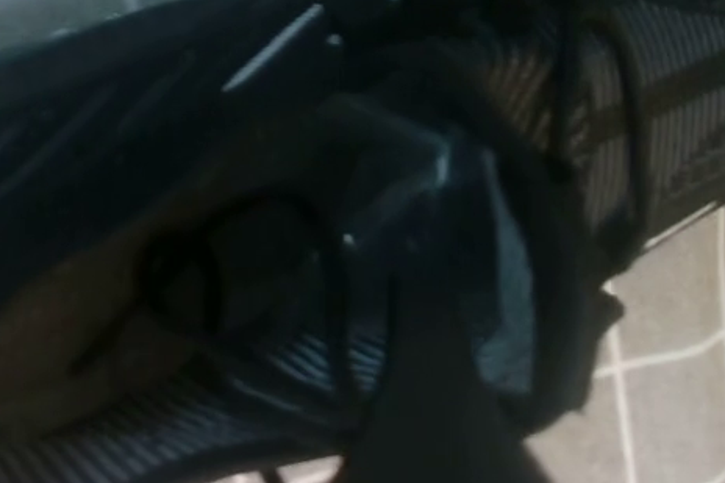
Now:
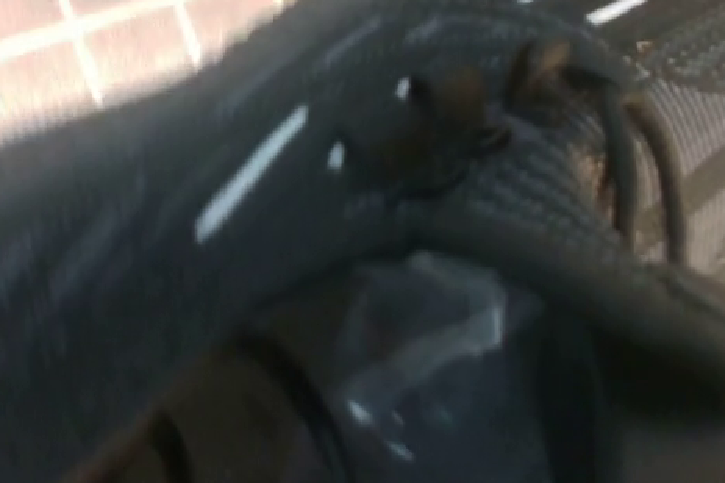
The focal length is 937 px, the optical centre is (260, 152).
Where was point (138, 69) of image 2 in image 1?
hidden
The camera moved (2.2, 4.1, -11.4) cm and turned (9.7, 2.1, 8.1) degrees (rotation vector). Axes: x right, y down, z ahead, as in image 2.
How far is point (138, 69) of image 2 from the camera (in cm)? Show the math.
Same point in image 1: hidden, so can't triangulate
Depth ≈ 33.9 cm
